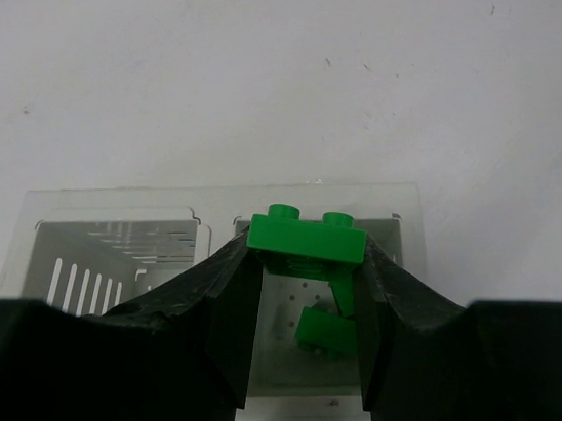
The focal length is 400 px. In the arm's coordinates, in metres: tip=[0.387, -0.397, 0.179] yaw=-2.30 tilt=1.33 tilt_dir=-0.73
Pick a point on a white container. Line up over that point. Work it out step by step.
White container: pixel (405, 243)
Where the gripper would land: (306, 240)
Gap right in the image ≈ 0.042 m
Gap up in the image ≈ 0.008 m
Image right, in the arm's axes = (cos(yaw), sin(yaw)) = (cos(-2.30), sin(-2.30)) = (-0.666, -0.746)
Image up, in the arm's axes = (-sin(yaw), cos(yaw)) = (0.746, -0.666)
Move = gap right * image right + gap up * image up = 0.042 * (-0.666, -0.746) + 0.008 * (0.746, -0.666) = (-0.022, -0.037) m
New position = tip + move = (0.387, -0.397) + (-0.022, -0.037) = (0.365, -0.434) m
Length of the move = sqrt((-0.022)^2 + (-0.037)^2) = 0.043 m
Lined up already (within 0.02 m)? 0.043 >= 0.02, so no
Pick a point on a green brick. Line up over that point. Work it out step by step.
Green brick: pixel (305, 236)
Where the gripper would land: (306, 240)
Gap right in the image ≈ 0.001 m
Gap up in the image ≈ -0.011 m
Image right, in the arm's axes = (cos(yaw), sin(yaw)) = (cos(-2.30), sin(-2.30)) = (-0.666, -0.746)
Image up, in the arm's axes = (-sin(yaw), cos(yaw)) = (0.746, -0.666)
Move = gap right * image right + gap up * image up = 0.001 * (-0.666, -0.746) + (-0.011) * (0.746, -0.666) = (-0.009, 0.007) m
New position = tip + move = (0.387, -0.397) + (-0.009, 0.007) = (0.378, -0.390) m
Length of the move = sqrt((-0.009)^2 + 0.007^2) = 0.011 m
Lined up already (within 0.02 m)? 0.011 < 0.02, so yes
